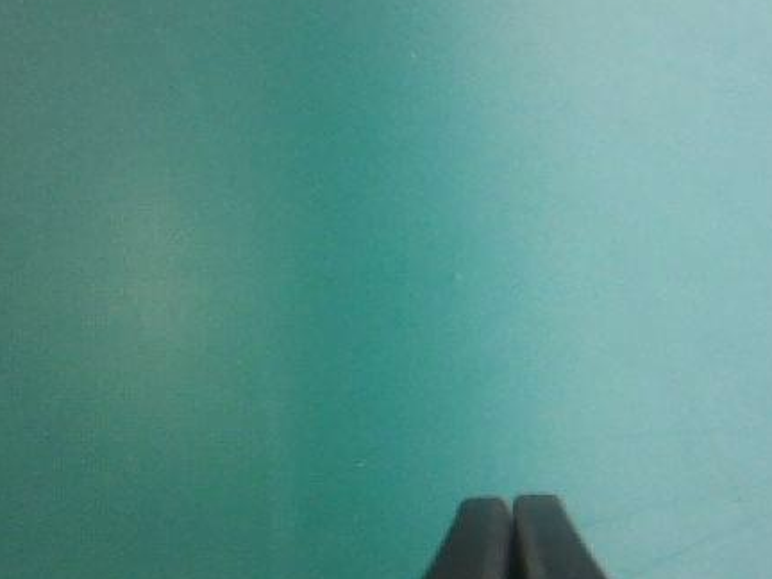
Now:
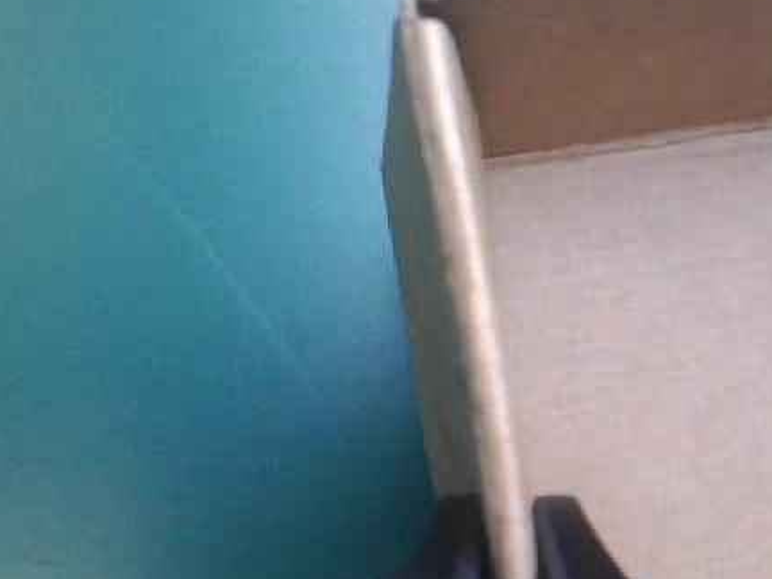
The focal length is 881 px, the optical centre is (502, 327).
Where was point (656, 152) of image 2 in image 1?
out of view
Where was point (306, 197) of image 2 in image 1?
out of view
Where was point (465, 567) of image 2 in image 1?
on the gripper
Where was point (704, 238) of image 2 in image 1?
out of view
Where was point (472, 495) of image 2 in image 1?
on the gripper
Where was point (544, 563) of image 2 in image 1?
on the gripper
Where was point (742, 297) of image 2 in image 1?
out of view
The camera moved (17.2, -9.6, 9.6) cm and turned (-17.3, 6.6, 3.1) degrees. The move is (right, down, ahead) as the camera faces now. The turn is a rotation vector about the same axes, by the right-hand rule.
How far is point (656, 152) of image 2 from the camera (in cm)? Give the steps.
Same point in image 1: out of view, so can't triangulate
Depth ≈ 17.5 cm
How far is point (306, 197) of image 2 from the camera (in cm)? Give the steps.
Same point in image 1: out of view, so can't triangulate
Depth ≈ 23.8 cm
